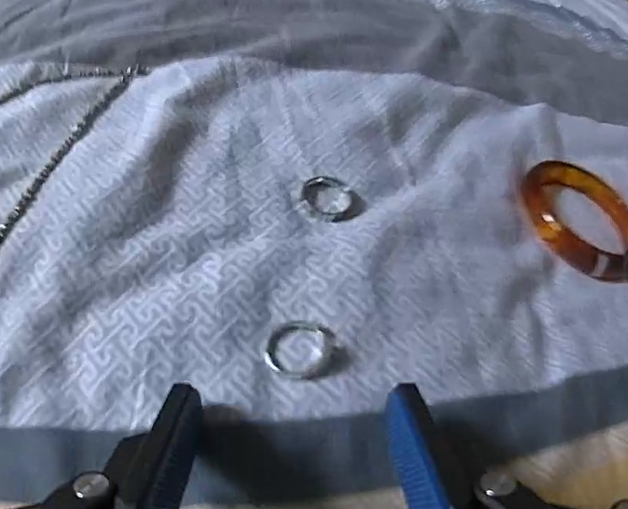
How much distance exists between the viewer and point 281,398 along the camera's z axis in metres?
0.132

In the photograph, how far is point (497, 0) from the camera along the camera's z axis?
418 mm

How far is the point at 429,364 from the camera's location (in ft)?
0.486

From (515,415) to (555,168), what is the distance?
0.151 m

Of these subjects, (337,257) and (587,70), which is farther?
(587,70)

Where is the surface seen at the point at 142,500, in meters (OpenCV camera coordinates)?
(-0.030, 0.043, 0.071)

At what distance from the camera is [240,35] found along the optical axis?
0.251 metres

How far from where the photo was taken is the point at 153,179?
0.559ft

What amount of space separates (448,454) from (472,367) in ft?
0.225

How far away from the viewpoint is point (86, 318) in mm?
134

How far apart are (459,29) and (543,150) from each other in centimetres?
14.3

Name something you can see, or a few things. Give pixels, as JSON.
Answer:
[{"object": "amber bangle", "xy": [580, 220]}]

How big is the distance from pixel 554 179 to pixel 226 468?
21.7 centimetres

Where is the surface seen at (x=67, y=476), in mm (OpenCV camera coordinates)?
(-66, 59, 105)

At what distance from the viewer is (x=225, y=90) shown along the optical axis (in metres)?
0.214

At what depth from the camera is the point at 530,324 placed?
0.553ft

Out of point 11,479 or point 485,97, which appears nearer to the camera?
point 11,479

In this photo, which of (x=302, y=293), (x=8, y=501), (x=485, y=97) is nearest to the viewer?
(x=8, y=501)
